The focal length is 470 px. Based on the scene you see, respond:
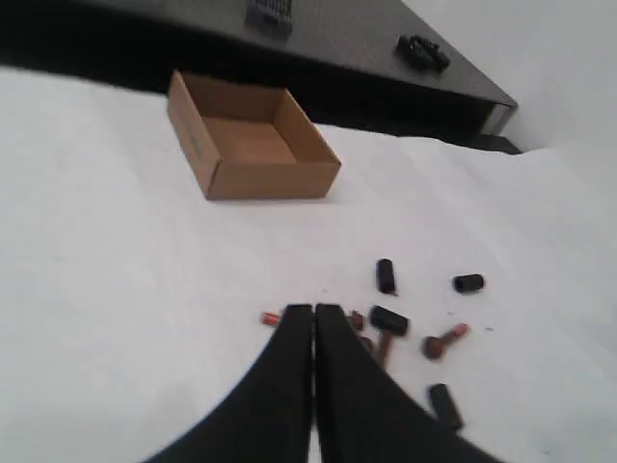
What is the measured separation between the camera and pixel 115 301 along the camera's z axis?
1.118 ft

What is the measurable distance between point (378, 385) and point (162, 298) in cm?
30.5

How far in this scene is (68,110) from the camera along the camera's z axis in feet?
1.544

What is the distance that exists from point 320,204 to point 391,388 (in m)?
0.445

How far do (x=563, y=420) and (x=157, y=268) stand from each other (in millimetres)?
368

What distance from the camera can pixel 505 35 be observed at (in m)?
0.987

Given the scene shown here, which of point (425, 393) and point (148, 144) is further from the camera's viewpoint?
point (148, 144)

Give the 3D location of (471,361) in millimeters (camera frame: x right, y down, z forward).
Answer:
(146, 135, 430)

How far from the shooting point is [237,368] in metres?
0.338

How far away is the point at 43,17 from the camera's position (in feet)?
1.733

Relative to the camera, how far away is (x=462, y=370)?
41.7cm

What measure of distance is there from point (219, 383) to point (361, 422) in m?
0.279

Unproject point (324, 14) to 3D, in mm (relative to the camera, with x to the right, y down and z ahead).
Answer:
(28, -357, 871)

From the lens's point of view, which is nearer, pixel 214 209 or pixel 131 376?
pixel 131 376

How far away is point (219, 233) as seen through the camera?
43.0 centimetres

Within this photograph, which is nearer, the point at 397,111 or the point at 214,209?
the point at 214,209

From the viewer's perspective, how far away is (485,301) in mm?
506
